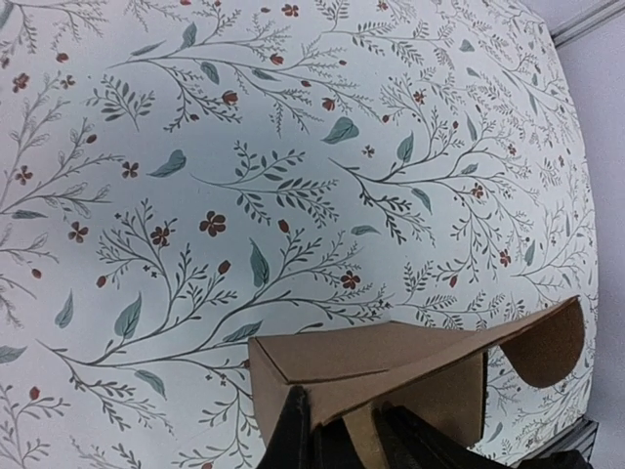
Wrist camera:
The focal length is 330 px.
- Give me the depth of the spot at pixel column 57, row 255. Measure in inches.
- around 6.9 in
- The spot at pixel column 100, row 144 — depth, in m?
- around 0.193 m
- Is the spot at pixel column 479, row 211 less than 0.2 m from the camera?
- no
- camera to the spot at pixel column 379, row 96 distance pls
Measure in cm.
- around 27.0 cm
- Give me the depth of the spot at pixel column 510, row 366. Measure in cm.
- around 29.0 cm
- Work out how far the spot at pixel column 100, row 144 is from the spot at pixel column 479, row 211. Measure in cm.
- around 32.6 cm
